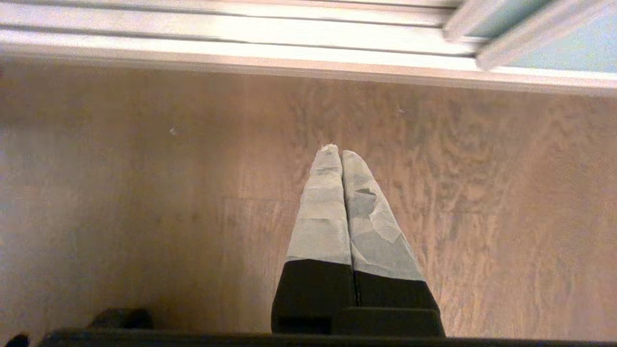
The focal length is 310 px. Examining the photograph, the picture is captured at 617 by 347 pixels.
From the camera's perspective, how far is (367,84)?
53.4cm

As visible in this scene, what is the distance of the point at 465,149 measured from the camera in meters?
0.538

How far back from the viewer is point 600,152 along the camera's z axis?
0.535 m

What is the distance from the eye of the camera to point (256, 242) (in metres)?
0.553

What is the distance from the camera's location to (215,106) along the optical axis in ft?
1.779

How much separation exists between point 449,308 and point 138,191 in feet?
1.948

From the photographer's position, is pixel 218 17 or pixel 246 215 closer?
pixel 218 17

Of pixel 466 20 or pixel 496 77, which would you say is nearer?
pixel 466 20

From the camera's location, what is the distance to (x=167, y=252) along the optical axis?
0.557 m

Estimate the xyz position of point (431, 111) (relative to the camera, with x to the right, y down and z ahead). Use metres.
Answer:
(0.211, -0.111, 0.535)

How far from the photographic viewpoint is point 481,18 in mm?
379

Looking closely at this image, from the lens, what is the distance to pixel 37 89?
1.792ft

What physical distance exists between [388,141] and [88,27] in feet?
1.668

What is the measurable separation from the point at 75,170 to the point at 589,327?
0.963m

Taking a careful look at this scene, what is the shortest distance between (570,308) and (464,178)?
0.304m

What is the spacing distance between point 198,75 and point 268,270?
0.363 m

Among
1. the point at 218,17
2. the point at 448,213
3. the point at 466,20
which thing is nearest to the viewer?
the point at 466,20

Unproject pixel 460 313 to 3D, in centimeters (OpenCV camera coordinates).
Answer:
(27.1, 24.7, 55.3)

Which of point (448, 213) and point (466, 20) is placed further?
point (448, 213)

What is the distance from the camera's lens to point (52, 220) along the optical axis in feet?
1.831

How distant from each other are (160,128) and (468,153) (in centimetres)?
54.0

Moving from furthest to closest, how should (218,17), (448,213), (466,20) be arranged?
(448,213) > (218,17) > (466,20)

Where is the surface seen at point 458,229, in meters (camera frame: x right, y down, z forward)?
(0.262, 0.094, 0.546)
